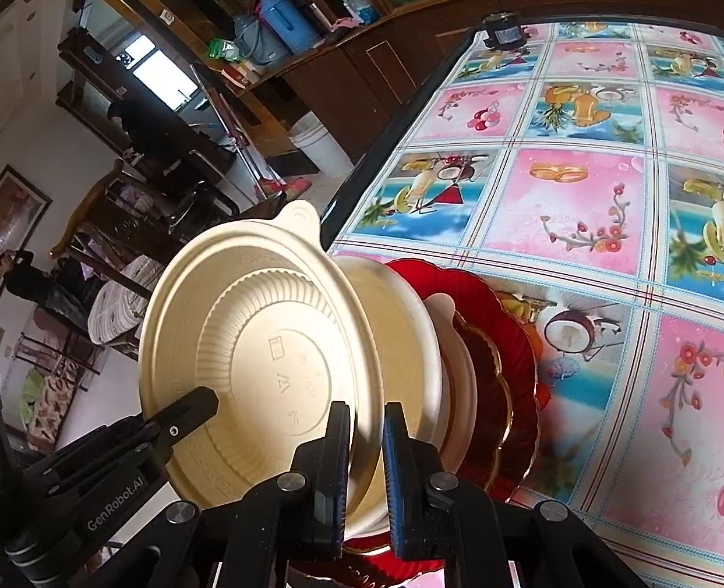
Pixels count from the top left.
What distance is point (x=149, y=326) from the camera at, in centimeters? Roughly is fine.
17 centimeters

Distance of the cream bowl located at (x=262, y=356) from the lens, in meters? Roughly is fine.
0.19 meters

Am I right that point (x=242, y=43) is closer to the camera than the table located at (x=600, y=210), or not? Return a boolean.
false

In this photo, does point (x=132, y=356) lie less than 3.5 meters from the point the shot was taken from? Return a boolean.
true

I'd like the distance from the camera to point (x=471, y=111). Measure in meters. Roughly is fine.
0.39 meters

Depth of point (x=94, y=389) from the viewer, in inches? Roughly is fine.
106 inches

